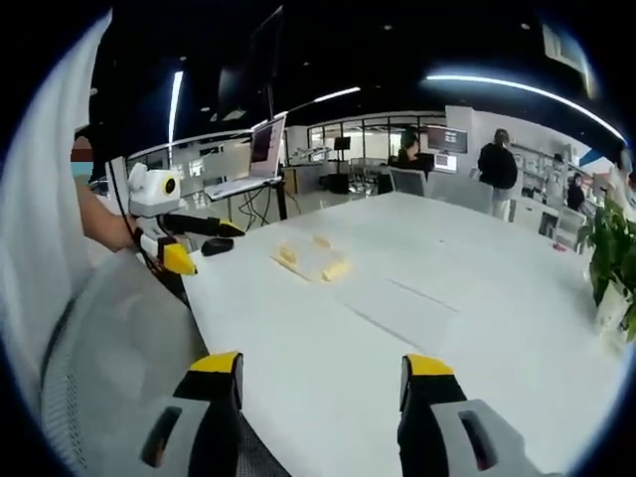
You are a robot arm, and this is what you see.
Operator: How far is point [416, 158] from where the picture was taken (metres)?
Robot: From where the picture was taken, point [416, 158] is about 1.71 m away.
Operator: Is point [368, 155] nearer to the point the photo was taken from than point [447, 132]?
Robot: no
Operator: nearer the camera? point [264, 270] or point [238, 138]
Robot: For point [264, 270] versus point [238, 138], closer to the camera is point [264, 270].
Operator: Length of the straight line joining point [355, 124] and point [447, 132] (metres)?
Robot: distance from point [355, 124] to point [447, 132] is roughly 3.45 m
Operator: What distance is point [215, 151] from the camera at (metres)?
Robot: From the viewpoint of this photo, point [215, 151] is 4.52 m away.
